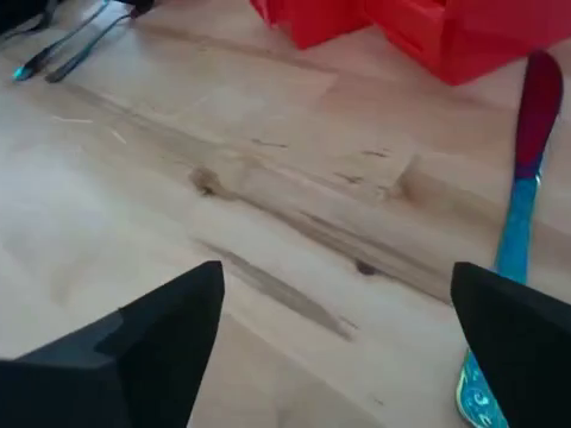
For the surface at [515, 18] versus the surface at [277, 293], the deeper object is the surface at [515, 18].
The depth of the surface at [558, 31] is twenty-three centimetres.
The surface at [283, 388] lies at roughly fifteen centimetres from the camera.
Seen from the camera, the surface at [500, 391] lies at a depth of eight centimetres.
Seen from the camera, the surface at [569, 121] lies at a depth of twenty centimetres.
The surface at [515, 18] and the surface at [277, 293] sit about twenty centimetres from each other.
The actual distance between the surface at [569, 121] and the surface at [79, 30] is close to forty-nine centimetres.
